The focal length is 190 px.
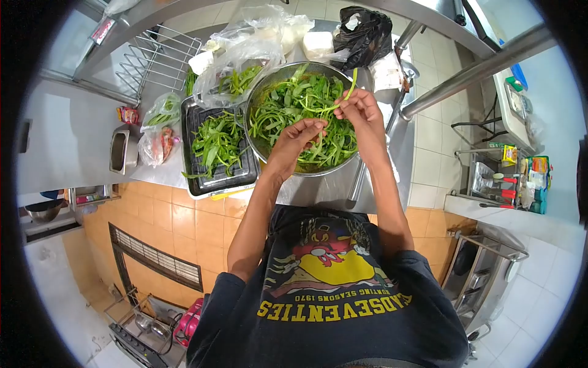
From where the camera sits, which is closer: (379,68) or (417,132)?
(379,68)

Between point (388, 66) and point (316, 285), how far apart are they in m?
0.60

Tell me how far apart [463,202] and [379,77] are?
1370 mm

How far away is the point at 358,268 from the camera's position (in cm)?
28.2

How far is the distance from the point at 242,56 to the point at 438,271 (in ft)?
7.47

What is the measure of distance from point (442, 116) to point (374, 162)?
1.71m

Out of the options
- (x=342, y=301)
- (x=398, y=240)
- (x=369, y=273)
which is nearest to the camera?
(x=342, y=301)

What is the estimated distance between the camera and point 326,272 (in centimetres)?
27.9

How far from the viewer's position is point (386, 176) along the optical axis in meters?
0.31

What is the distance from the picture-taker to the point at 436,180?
138.2cm

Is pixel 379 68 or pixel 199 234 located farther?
pixel 199 234

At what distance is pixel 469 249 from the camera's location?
1130 mm

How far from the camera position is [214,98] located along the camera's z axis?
1.443 feet

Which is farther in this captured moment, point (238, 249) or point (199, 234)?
point (199, 234)

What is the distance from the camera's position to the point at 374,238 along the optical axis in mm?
424

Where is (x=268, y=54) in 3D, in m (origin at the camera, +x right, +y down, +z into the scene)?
(-0.098, -0.347, 0.415)

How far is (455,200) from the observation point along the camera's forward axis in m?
1.24

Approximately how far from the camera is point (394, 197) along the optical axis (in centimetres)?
31.7

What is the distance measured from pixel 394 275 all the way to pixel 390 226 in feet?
0.32

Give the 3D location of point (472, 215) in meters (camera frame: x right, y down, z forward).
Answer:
(1.340, 0.256, 1.043)

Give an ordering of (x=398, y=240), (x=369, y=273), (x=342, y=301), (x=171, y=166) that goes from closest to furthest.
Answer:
1. (x=342, y=301)
2. (x=369, y=273)
3. (x=398, y=240)
4. (x=171, y=166)

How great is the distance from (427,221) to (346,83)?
1496 mm

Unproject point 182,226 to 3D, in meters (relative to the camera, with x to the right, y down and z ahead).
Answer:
(-1.149, 0.400, 1.465)
